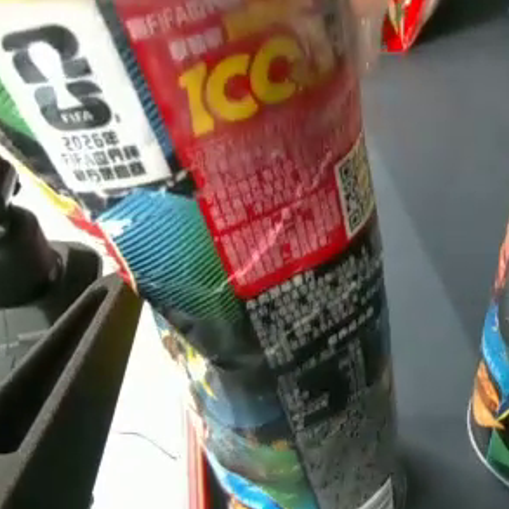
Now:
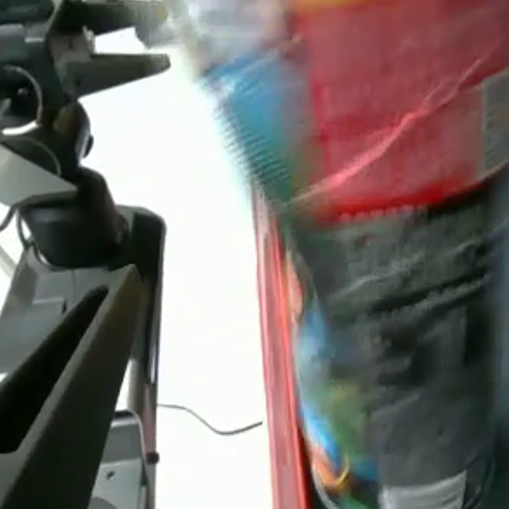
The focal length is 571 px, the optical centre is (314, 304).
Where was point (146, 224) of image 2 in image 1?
[82, 258]
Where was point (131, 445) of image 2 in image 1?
hidden
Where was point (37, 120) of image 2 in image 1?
out of view
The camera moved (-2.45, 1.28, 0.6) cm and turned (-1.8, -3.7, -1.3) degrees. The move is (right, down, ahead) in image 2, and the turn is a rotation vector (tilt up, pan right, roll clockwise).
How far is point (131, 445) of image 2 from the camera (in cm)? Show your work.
Match in image 1: hidden, so can't triangulate
Depth: about 45.5 cm
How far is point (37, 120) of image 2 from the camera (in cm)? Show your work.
Match in image 1: out of view, so can't triangulate
Depth: about 43.5 cm
